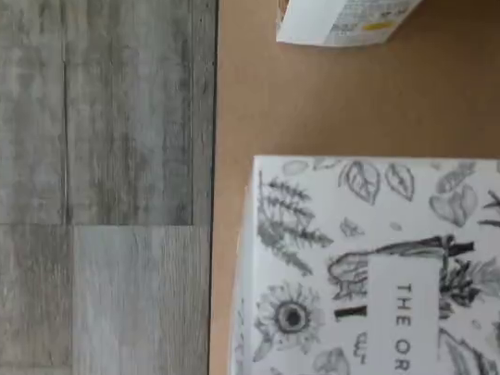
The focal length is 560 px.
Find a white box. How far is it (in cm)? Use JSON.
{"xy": [321, 12], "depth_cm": 24.7}
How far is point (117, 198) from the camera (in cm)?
38.1
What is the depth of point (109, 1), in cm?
38.2
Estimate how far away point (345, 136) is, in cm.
30.2
